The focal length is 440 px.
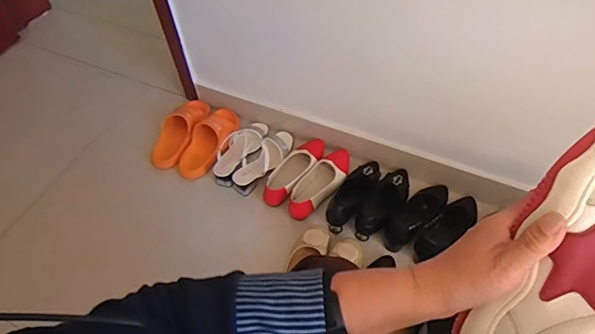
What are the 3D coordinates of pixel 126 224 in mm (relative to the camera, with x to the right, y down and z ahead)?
(-464, 156, 1211)

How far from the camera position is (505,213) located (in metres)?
0.364

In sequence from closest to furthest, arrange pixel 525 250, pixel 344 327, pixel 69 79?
pixel 525 250, pixel 344 327, pixel 69 79

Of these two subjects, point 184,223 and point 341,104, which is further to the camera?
point 341,104

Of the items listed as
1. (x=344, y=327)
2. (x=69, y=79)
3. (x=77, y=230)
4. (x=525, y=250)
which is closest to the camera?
(x=525, y=250)

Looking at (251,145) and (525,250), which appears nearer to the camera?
(525,250)

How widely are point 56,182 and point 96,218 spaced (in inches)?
6.61

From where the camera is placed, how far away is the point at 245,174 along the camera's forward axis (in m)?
1.186

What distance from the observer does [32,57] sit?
149.2cm

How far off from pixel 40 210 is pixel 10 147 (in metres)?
0.275

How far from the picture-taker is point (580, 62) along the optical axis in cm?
107.1

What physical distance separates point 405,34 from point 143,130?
968 mm

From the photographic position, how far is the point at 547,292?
0.324 metres

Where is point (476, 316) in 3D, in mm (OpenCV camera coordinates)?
(146, 121, 361)

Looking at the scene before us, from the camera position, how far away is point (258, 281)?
381 mm

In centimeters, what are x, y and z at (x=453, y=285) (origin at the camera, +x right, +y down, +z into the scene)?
(12.1, 9.2, 34.3)

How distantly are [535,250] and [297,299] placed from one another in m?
0.182

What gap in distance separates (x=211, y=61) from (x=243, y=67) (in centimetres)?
10.2

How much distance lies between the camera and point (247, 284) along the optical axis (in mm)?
381

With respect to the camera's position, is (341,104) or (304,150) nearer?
(304,150)

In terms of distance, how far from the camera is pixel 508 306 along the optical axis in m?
0.344

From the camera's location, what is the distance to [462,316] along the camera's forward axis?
0.371 metres

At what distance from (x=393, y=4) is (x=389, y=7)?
14mm
